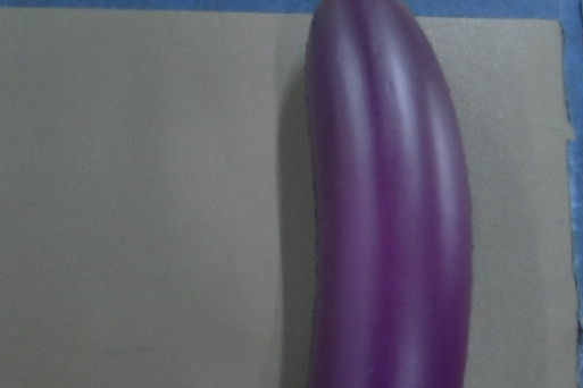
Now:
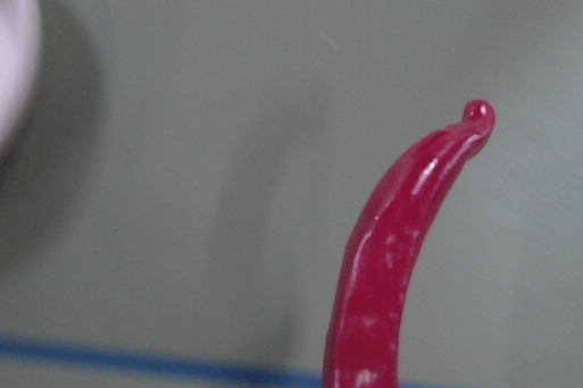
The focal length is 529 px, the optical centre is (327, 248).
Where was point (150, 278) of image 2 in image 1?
out of view
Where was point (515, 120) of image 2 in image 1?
out of view
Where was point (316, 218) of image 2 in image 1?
out of view
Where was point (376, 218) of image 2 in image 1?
moved
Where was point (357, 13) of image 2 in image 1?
out of view
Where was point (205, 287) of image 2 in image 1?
out of view
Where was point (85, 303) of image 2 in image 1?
out of view
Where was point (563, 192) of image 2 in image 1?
out of view
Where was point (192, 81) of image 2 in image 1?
out of view
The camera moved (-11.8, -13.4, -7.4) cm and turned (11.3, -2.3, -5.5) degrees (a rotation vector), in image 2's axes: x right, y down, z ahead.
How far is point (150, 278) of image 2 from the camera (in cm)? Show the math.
Match in image 1: out of view, so can't triangulate
Estimated depth ≈ 27.4 cm
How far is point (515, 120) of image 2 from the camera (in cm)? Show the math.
Match in image 1: out of view, so can't triangulate
Estimated depth ≈ 31.0 cm
